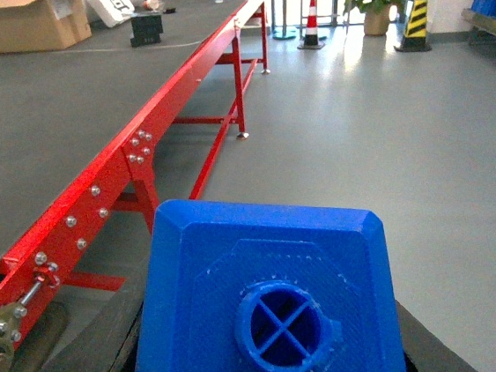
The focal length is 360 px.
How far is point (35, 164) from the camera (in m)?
0.767
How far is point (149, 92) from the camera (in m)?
1.075
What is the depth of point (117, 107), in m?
0.997
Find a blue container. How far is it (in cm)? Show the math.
Pixel: (262, 290)
Endpoints: (147, 288), (392, 288)
Size in pixels = 392 − 147 = 245 px
Actual size ≈ 4.5 cm
Depth = focal length × actual size / size in pixels = 360 × 4.5 / 245 = 6.6 cm
